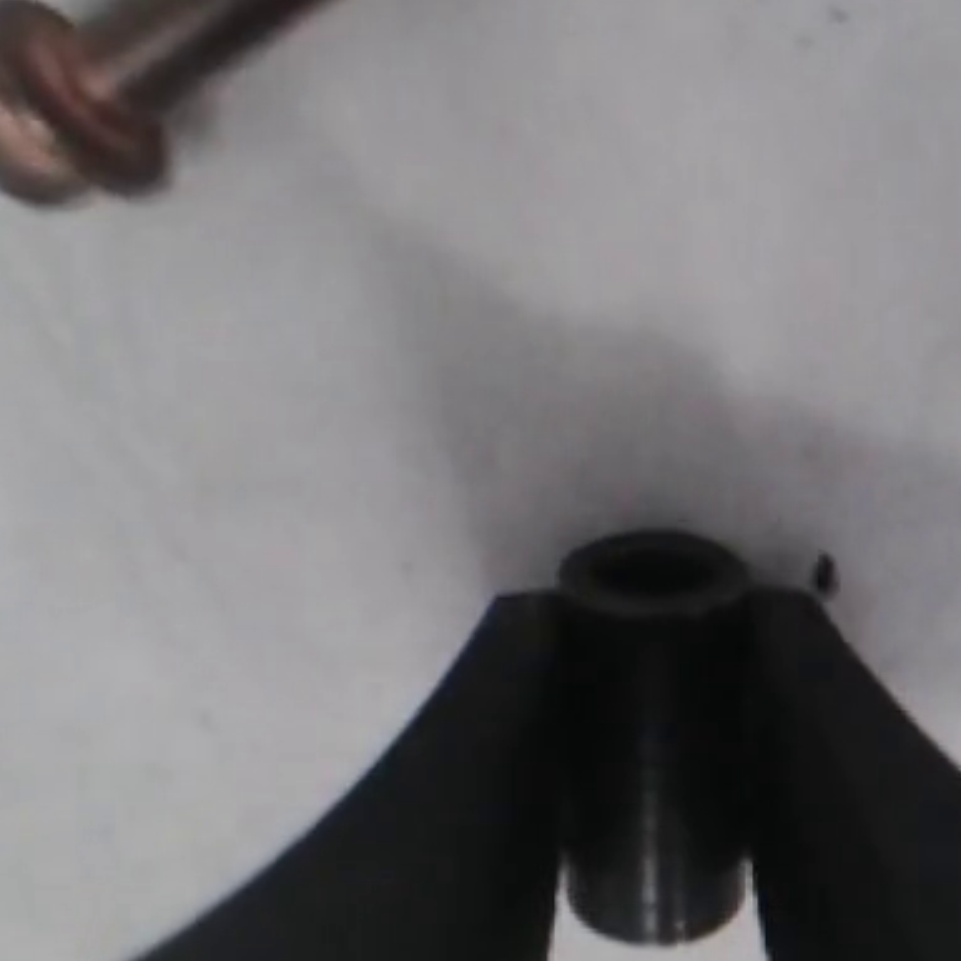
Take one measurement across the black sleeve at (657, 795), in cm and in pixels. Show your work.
Actual size ~ 3.7 cm
Edges: (657, 530), (657, 944)
Size in pixels = 944 - 530 = 414 px
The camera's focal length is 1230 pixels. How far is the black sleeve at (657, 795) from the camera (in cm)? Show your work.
Distance = focal length * actual size / size in pixels = 1230 * 3.7 / 414 = 11.0 cm
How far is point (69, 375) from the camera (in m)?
0.13
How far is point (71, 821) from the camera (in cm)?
14.5
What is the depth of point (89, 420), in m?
0.13
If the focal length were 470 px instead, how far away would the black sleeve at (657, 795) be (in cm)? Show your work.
Distance = focal length * actual size / size in pixels = 470 * 3.7 / 414 = 4.2 cm
